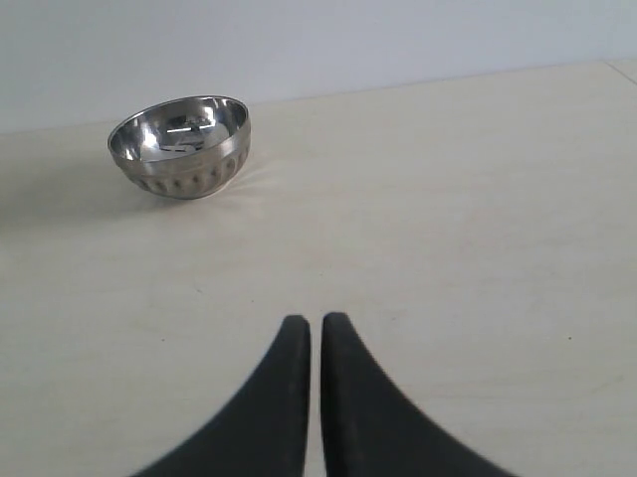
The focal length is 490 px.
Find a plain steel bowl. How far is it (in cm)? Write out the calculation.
Pixel: (175, 159)
Edge pixels: (119, 165), (250, 132)
Span in pixels = sqrt((250 - 119)^2 + (165 - 132)^2) = 135 px
True span ≈ 12.0 cm
Distance from the camera = focal length * true span / span in pixels = 490 * 12.0 / 135 = 43.6 cm
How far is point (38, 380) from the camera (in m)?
0.335
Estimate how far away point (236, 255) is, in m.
0.416
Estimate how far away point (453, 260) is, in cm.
37.8
